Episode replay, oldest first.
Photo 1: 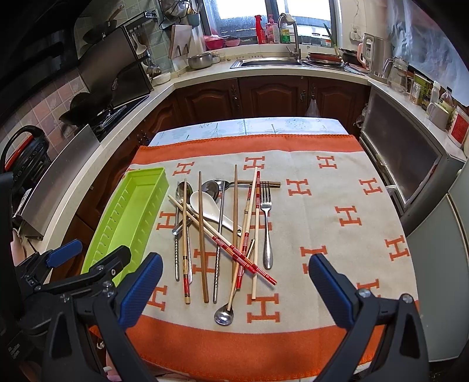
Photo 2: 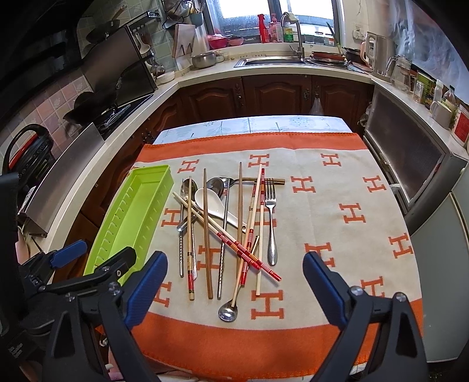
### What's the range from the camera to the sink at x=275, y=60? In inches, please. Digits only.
34.5

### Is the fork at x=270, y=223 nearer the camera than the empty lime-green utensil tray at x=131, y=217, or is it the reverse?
fork

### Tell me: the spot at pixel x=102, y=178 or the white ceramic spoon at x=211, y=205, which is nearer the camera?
white ceramic spoon at x=211, y=205

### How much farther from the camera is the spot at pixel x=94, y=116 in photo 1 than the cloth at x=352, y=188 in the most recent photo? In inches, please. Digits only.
9.3

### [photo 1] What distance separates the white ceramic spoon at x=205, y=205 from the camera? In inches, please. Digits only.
13.0

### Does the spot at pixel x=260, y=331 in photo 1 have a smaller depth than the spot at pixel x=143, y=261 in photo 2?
Yes.

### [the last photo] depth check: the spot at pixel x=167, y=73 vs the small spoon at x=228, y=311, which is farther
spot at pixel x=167, y=73

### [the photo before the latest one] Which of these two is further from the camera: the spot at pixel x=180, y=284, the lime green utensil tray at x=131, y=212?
lime green utensil tray at x=131, y=212

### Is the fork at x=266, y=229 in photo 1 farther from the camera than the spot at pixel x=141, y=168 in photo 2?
No.

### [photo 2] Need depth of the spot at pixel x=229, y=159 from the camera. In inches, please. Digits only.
16.6

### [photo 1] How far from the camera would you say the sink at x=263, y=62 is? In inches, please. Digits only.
34.5

